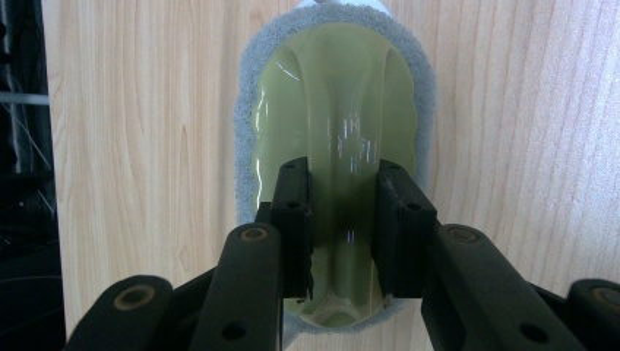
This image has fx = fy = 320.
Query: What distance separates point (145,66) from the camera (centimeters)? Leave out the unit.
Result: 23.6
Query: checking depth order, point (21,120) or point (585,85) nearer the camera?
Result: point (585,85)
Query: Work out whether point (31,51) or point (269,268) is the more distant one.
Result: point (31,51)
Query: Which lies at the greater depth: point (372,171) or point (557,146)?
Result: point (557,146)
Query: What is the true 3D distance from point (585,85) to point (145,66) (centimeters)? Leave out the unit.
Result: 26.1
